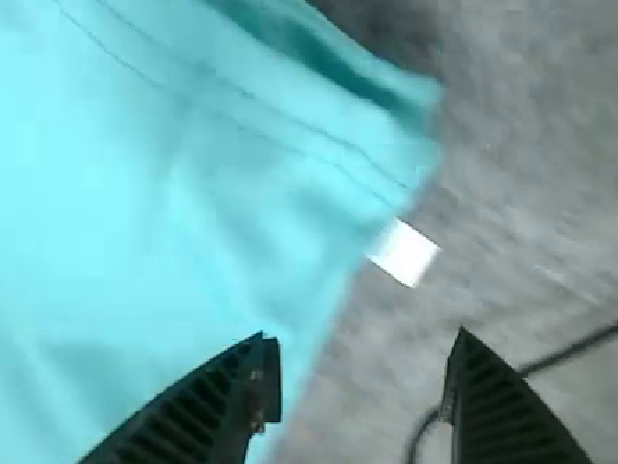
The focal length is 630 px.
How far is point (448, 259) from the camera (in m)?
0.186
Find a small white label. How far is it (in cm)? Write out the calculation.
Pixel: (405, 252)
Opposite edges: (381, 238), (427, 269)
Size in the image = sqrt((427 - 381)^2 + (269 - 238)^2) = 55 px
Physical size: about 1.7 cm
Distance from the camera = focal length * physical size / size in the image = 630 * 1.7 / 55 = 19.5 cm
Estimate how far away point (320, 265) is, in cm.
18.8
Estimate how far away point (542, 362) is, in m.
0.202
